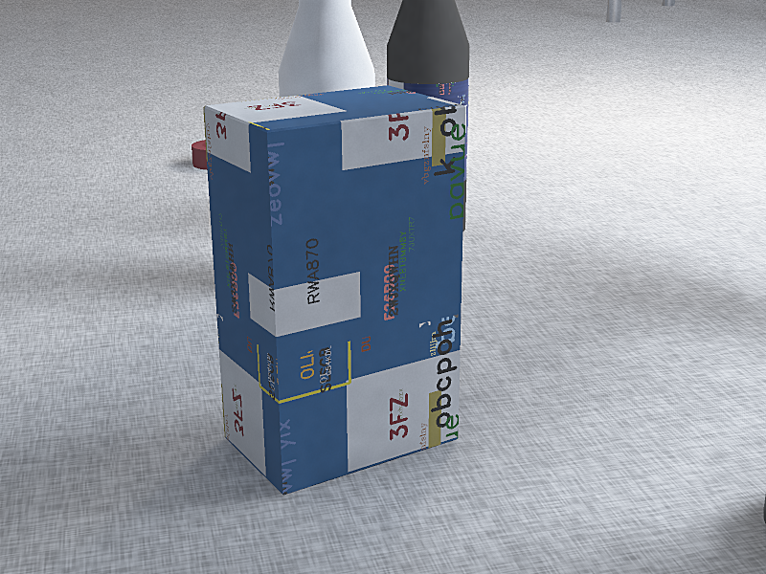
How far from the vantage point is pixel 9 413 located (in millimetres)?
520

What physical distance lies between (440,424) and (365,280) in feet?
0.29

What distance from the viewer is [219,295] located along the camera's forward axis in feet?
1.53

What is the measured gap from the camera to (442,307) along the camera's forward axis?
18.26 inches

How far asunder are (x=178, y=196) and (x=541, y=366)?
17.11 inches

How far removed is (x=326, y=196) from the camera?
415 mm

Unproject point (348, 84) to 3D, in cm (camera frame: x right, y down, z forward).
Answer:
(-2.1, -12.2, 63.1)

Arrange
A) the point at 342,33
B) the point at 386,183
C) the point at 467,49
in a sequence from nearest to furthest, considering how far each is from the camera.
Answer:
the point at 386,183 < the point at 342,33 < the point at 467,49

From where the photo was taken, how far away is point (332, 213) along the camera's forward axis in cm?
41.9

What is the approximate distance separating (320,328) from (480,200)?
1.540 feet

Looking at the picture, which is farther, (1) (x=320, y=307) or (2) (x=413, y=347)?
(2) (x=413, y=347)

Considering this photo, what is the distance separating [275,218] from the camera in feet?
1.33

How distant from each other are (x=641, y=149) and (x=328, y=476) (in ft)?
2.27

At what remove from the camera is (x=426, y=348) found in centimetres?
46.6

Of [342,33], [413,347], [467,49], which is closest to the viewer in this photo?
[413,347]

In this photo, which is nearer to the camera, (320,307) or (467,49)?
(320,307)

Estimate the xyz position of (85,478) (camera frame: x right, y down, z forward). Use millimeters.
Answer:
(-131, 84, 462)

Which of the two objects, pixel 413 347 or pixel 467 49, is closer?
pixel 413 347

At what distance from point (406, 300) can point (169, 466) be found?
13.1cm

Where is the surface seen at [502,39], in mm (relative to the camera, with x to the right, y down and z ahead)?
(211, -437, 1856)

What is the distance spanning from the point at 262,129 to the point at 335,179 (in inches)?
1.44

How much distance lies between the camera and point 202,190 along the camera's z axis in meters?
0.91

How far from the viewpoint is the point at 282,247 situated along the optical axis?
1.348ft
